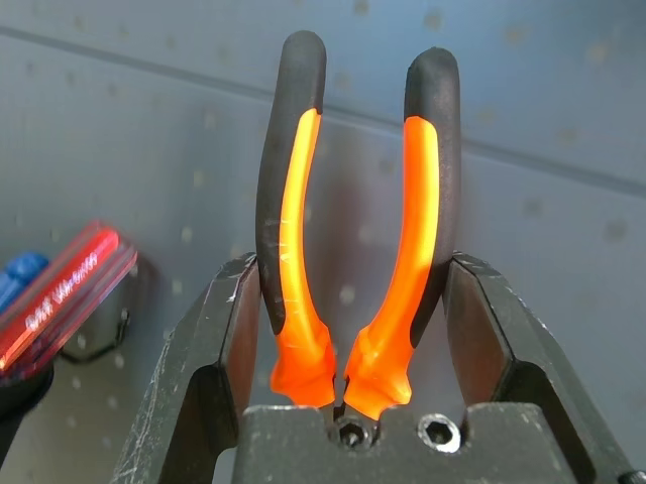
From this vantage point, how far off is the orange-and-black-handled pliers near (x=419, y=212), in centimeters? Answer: Around 11.8 centimeters.
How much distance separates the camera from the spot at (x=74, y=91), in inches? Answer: Around 7.3 inches.
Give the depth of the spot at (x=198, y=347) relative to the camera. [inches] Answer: Around 3.5 inches.
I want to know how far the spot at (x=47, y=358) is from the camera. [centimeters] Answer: Around 14.8 centimeters.
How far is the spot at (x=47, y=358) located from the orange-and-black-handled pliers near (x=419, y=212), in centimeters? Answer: Around 14.5 centimeters.
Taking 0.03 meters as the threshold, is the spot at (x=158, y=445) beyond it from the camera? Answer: Yes.
